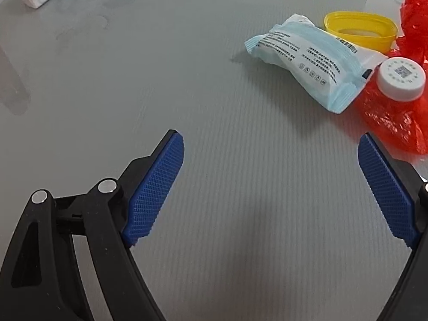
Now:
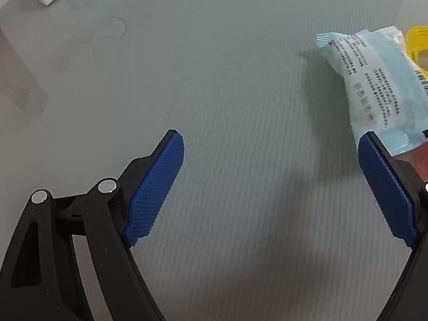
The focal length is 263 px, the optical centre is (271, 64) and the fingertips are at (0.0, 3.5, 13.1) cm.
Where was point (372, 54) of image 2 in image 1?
[299, 40]
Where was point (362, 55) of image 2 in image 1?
[291, 43]
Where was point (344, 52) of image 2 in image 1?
[276, 46]
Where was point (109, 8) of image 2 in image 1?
[89, 14]
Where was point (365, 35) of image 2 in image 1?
[283, 28]
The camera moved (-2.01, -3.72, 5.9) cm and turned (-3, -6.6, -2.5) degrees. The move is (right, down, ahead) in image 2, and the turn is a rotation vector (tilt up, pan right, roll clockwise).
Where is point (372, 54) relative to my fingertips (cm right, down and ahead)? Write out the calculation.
Match in image 1: (299, 40)
Lens distortion: too large to triangulate
Depth: about 16.0 cm
Right of the camera: about 6.5 cm
Down from the camera: about -0.6 cm
From the fingertips = (right, down, depth) - fingertips = (6.5, -0.6, 16.0) - (0.0, 3.5, 13.1) = (6.5, -4.1, 2.9) cm
Would closing now pinch that exact spot? no
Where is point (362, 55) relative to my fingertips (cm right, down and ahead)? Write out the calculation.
Match in image 1: (291, 43)
Lens distortion: too large to triangulate
Depth: about 16.2 cm
Right of the camera: about 5.8 cm
Down from the camera: about -0.6 cm
From the fingertips = (right, down, depth) - fingertips = (5.8, -0.6, 16.2) - (0.0, 3.5, 13.1) = (5.8, -4.1, 3.1) cm
Would closing now pinch that exact spot? no
